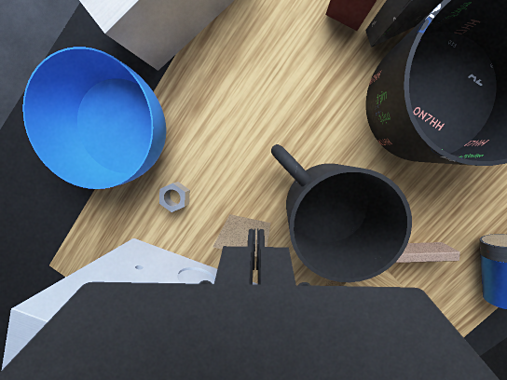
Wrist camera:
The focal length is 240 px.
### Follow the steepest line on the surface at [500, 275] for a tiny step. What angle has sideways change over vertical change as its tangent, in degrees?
41°

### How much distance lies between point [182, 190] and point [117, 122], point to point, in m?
0.093 meters

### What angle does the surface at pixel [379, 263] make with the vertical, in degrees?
1°

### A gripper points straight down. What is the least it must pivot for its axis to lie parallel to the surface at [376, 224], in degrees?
0°

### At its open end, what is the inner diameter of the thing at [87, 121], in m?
0.109 meters

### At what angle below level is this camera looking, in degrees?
80°

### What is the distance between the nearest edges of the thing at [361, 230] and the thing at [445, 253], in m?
0.026 meters

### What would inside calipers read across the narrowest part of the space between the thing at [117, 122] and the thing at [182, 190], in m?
0.020 meters

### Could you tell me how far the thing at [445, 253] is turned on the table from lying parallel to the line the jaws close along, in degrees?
5°

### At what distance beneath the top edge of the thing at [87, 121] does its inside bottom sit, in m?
0.043 meters

